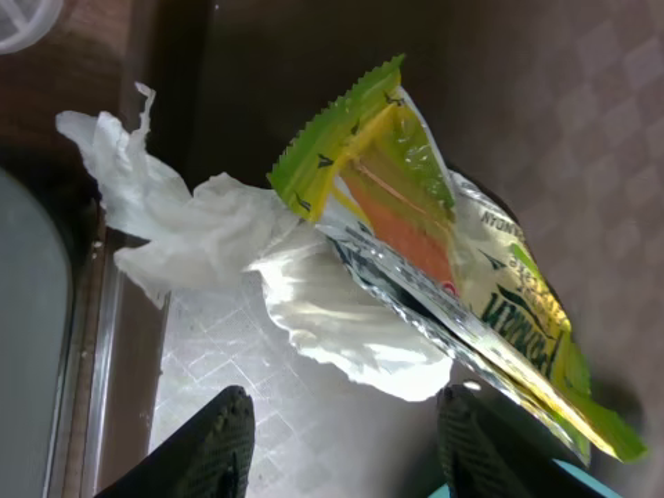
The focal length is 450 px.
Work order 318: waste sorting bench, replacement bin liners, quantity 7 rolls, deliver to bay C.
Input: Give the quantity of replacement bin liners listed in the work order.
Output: The work order lists 7 rolls of replacement bin liners.
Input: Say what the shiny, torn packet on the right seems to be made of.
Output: Foil-lined plastic film
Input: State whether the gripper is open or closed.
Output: Open
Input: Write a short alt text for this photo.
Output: A crumpled white tissue and a shiny green and yellow wrapper lie on a flat surface in front of a gripper.
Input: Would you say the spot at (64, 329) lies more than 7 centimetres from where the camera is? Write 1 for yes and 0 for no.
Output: 1
